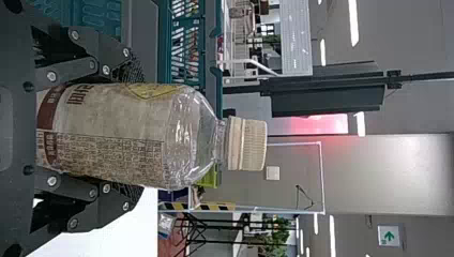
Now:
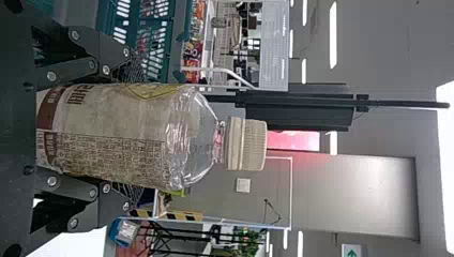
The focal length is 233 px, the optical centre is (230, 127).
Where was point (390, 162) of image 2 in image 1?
[426, 139]
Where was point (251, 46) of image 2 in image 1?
[264, 32]
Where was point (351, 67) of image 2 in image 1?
[375, 43]
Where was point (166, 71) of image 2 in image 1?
[203, 67]
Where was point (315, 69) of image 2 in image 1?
[335, 48]
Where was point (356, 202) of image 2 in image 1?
[391, 183]
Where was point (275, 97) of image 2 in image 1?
[301, 83]
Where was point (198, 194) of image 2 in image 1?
[229, 185]
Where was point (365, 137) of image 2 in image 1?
[396, 115]
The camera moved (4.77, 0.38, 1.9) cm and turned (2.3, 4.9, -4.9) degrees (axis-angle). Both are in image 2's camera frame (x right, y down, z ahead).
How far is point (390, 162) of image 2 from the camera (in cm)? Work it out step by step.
In image 1: (426, 139)
Lens distortion: small
Corrected for the turn = (426, 139) rotated by (-2.3, -4.9, 4.9) degrees = (393, 162)
Parallax in x = 393 - 390 = 3 px, too small to triangulate
Depth: about 211.2 cm
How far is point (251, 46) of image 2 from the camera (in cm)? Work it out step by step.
In image 1: (264, 32)
Lens distortion: small
Corrected for the turn = (264, 32) rotated by (-2.3, -4.9, 4.9) degrees = (251, 46)
Parallax in x = 251 - 251 = 0 px, too small to triangulate
Depth: about 870.0 cm
